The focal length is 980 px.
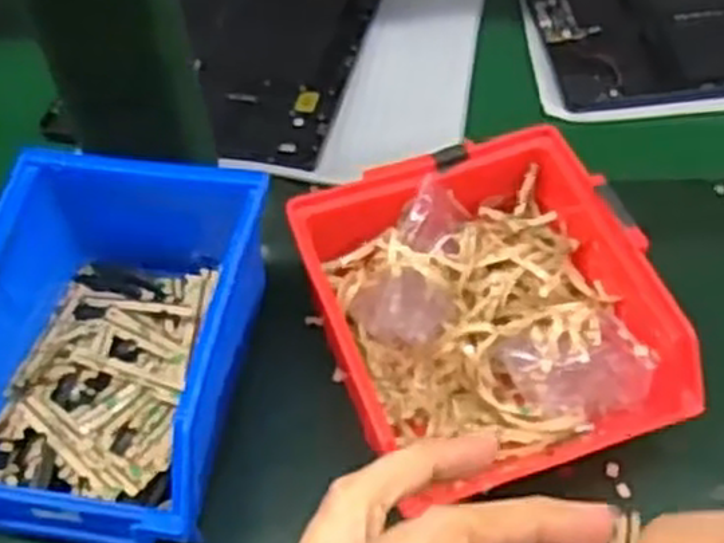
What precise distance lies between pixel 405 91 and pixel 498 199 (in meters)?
0.129

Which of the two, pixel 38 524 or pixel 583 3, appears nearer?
pixel 38 524

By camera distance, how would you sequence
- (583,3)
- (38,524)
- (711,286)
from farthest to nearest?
(583,3) > (711,286) > (38,524)

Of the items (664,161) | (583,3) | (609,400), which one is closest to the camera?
(609,400)

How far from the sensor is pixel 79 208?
17.14 inches

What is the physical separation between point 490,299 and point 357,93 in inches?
7.12

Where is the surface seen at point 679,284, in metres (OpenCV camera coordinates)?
(0.143, 0.006, 0.440)

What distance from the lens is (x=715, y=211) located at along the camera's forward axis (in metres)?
0.463

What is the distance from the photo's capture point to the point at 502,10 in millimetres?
577

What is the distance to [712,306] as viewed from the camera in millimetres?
433

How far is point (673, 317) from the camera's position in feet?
1.176

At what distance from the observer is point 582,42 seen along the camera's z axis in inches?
21.92

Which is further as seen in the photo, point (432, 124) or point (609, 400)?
point (432, 124)

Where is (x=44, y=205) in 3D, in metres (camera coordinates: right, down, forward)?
(-0.134, -0.028, 0.416)

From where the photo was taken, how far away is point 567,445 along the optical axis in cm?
36.5

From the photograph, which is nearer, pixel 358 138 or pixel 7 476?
pixel 7 476

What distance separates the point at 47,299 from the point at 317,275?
12.9 centimetres

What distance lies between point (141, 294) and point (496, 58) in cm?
25.0

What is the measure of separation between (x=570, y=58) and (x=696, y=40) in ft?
0.246

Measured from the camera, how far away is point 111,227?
44.6cm

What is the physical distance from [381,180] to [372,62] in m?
0.164

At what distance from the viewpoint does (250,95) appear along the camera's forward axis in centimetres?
54.3

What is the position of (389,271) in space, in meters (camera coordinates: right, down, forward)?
(0.011, 0.000, 0.397)
